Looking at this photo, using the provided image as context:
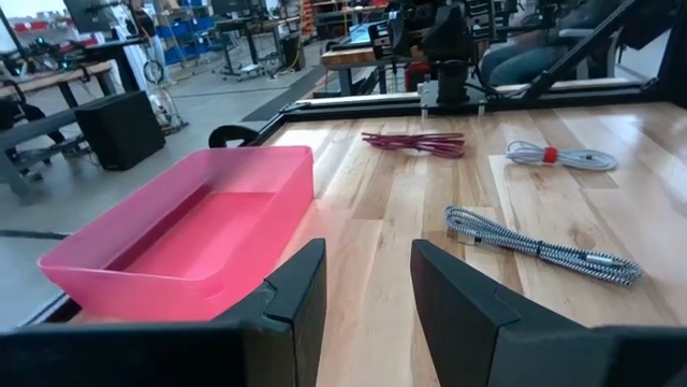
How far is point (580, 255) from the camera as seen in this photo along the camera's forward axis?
0.294 m

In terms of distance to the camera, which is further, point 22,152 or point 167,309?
point 22,152

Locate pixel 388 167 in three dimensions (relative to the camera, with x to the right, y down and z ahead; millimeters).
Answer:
(61, -44, 513)

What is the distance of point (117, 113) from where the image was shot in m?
2.908

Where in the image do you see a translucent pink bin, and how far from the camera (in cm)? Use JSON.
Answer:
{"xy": [193, 232], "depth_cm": 42.6}

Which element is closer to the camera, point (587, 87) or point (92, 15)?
point (587, 87)

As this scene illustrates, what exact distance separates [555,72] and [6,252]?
2.928 metres

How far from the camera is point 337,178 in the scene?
0.504 metres

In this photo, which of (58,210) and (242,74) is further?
(242,74)

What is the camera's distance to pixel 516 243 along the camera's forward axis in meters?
0.318

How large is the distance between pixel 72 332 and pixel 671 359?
0.203ft

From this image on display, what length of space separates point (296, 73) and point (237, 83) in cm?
91.8

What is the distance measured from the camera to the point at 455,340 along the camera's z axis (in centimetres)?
7.6

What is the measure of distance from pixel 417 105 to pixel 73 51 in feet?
12.922

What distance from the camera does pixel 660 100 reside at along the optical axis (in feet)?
1.936

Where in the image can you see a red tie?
(551, 155)

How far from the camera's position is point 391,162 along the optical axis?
0.526 metres

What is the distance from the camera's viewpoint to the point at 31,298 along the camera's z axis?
66.47 inches

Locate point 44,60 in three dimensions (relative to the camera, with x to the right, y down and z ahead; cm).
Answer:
(-277.4, -124.9, 316.2)
